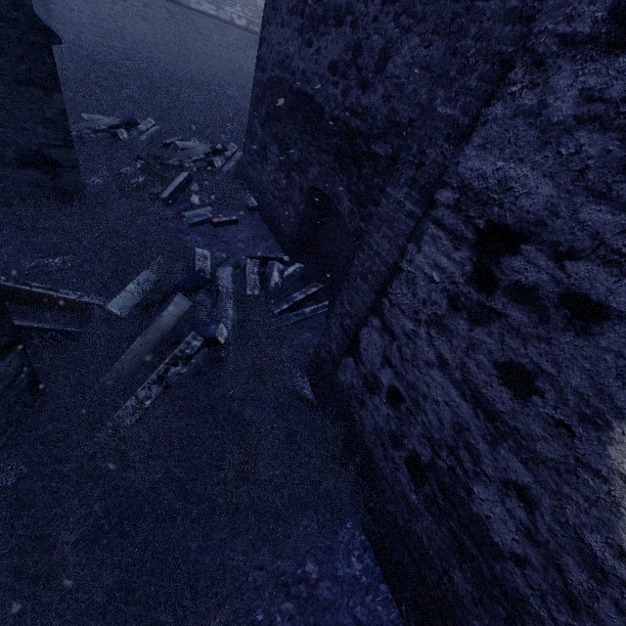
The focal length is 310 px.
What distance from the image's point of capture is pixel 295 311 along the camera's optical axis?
460 centimetres

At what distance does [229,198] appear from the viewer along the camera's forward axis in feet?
21.2

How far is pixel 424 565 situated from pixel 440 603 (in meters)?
0.19

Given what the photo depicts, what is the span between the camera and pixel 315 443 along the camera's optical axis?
111 inches

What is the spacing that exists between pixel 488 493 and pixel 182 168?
23.4ft

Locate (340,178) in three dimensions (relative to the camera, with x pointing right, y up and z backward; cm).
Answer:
(36, 173, -402)

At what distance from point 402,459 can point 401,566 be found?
81cm

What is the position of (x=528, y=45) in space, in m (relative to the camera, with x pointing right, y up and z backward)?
(0.96, 1.20, -1.40)

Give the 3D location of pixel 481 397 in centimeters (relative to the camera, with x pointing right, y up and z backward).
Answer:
(90, -45, -167)

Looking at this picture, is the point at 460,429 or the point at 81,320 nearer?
the point at 460,429

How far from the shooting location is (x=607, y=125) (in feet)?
3.86

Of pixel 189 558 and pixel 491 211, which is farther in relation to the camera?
pixel 189 558

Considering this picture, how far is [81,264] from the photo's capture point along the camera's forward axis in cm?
356

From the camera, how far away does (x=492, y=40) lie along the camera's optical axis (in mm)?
1539

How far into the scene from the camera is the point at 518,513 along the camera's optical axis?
152 centimetres

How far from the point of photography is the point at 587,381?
1.26 m

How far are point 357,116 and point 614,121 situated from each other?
299cm

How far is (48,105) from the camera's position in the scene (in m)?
3.60

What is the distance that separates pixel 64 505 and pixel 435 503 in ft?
7.62

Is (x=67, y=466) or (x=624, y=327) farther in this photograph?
(x=67, y=466)

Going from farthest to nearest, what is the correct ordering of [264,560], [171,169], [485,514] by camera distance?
[171,169], [264,560], [485,514]

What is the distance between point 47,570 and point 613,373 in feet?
10.0

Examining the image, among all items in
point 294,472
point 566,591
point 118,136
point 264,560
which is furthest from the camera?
point 118,136
